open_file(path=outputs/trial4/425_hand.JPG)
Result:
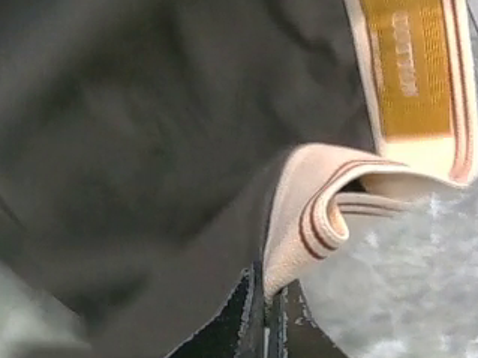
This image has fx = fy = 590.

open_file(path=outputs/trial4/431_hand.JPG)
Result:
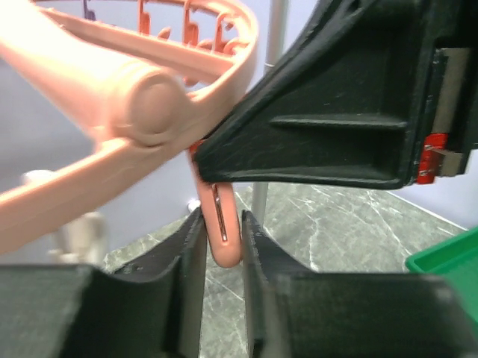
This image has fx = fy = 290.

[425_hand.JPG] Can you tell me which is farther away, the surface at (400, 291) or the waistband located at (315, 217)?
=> Between the waistband located at (315, 217) and the surface at (400, 291), the one that lies farther from the camera is the surface at (400, 291).
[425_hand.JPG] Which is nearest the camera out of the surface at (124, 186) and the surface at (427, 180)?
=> Looking at the surface at (124, 186) and the surface at (427, 180), the camera sits closer to the surface at (427, 180).
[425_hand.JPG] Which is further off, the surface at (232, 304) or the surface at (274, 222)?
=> Given the surface at (232, 304) and the surface at (274, 222), the farther one from the lens is the surface at (274, 222).
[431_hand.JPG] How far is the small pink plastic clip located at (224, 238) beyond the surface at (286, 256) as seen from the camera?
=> The depth offset of the small pink plastic clip located at (224, 238) relative to the surface at (286, 256) is 0.037 m.
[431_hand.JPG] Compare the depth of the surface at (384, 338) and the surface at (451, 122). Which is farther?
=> When the surface at (384, 338) and the surface at (451, 122) are compared by camera distance, the farther is the surface at (451, 122).
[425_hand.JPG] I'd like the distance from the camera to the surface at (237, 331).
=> The distance from the camera to the surface at (237, 331) is 0.101 m.
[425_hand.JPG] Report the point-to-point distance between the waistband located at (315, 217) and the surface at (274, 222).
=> A string stretched from the waistband located at (315, 217) to the surface at (274, 222) would measure 0.013 m.
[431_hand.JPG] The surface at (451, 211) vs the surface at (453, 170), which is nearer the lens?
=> Looking at the surface at (451, 211) and the surface at (453, 170), the camera sits closer to the surface at (453, 170).
